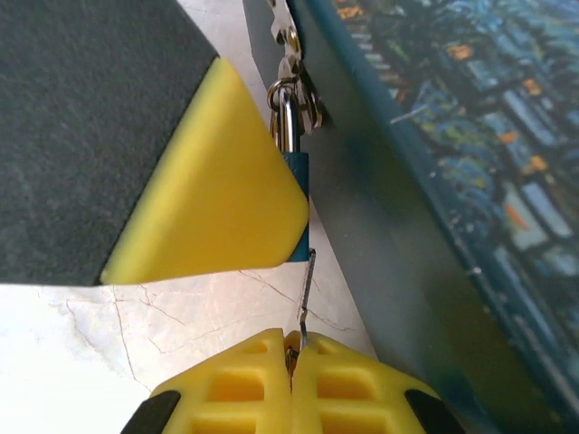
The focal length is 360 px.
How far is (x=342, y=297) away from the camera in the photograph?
122 mm

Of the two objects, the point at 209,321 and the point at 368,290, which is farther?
the point at 209,321

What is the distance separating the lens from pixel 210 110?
0.048 m

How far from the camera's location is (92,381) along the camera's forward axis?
12.4 centimetres

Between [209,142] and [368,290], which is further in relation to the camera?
[368,290]

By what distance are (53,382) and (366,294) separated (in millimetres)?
115

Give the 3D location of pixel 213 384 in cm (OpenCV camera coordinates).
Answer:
(-1.4, 3.2, 6.9)

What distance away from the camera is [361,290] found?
0.104 metres

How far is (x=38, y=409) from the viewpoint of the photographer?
123mm

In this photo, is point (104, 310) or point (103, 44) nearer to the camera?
point (103, 44)

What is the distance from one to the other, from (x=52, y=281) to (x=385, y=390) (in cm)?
5.6

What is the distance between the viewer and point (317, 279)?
0.412 feet

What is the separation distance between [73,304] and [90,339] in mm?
17

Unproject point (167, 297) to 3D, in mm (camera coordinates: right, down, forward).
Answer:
(-44, 30, 133)

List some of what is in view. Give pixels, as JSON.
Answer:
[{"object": "key", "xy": [306, 295]}]

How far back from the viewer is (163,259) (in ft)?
0.160

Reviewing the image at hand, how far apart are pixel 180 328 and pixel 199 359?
13 mm

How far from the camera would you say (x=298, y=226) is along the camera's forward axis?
0.242 feet
